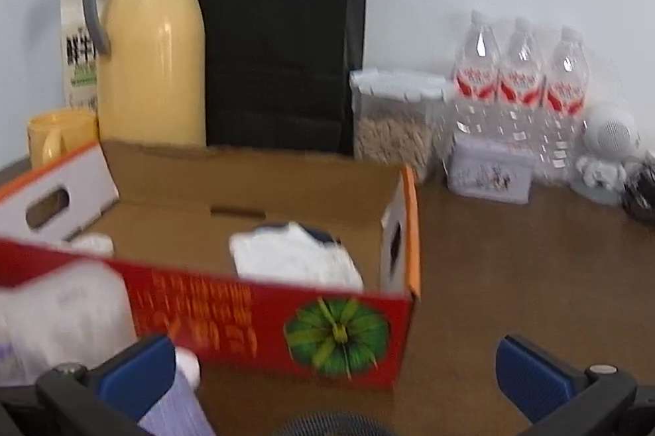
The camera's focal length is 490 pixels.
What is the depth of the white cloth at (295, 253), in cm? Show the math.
Physical size ≈ 8.6 cm
Edge pixels: (230, 247), (351, 259)
Size in pixels = sqrt((351 - 230)^2 + (259 - 247)^2) = 122 px
Distance from the camera = focal length * physical size / size in pixels = 490 * 8.6 / 122 = 34.5 cm
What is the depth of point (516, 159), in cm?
56.8
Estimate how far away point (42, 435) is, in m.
0.076
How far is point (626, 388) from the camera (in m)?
0.077
